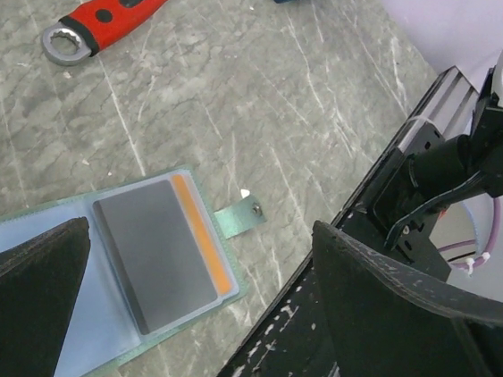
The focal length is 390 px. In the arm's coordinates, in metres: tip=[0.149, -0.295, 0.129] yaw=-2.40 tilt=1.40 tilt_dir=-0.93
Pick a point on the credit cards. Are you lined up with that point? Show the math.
Credit cards: at (155, 255)
Going straight down, the gripper lands at: (122, 280)
Gap right in the picture ≈ 0.018 m
Gap up in the picture ≈ 0.016 m
Picture right, in the arm's axes = (cos(yaw), sin(yaw)) = (cos(-2.40), sin(-2.40)) = (-0.737, -0.675)
Picture up, in the arm's axes = (-sin(yaw), cos(yaw)) = (0.675, -0.737)
Move = gap right × picture right + gap up × picture up = 0.018 × (-0.737, -0.675) + 0.016 × (0.675, -0.737) = (-0.002, -0.024) m
Target = tip + move = (0.149, -0.295) + (-0.002, -0.024) = (0.147, -0.319) m
Length of the move = √((-0.002)² + (-0.024)²) = 0.024 m
Lined up (within 0.02 m)? 0.024 ≥ 0.02, so no
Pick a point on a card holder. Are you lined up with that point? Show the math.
Card holder: at (100, 314)
Going straight down, the gripper lands at: (122, 280)
Gap right in the picture ≈ -0.009 m
Gap up in the picture ≈ -0.020 m
Picture right, in the arm's axes = (cos(yaw), sin(yaw)) = (cos(-2.40), sin(-2.40)) = (-0.737, -0.675)
Picture up, in the arm's axes = (-sin(yaw), cos(yaw)) = (0.675, -0.737)
Move = gap right × picture right + gap up × picture up = -0.009 × (-0.737, -0.675) + (-0.020) × (0.675, -0.737) = (-0.007, 0.021) m
Target = tip + move = (0.149, -0.295) + (-0.007, 0.021) = (0.142, -0.274) m
Length of the move = √((-0.007)² + 0.021²) = 0.022 m
Lined up (within 0.02 m)? 0.022 ≥ 0.02, so no
